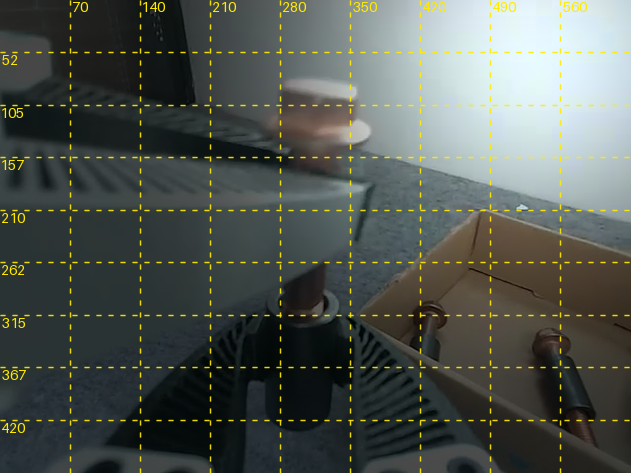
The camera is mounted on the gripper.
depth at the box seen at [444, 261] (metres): 0.302
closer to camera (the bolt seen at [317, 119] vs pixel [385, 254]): bolt seen at [317, 119]
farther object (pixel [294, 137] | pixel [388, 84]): pixel [388, 84]
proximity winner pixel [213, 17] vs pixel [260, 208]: pixel [260, 208]
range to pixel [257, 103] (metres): 0.645
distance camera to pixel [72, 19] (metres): 0.572
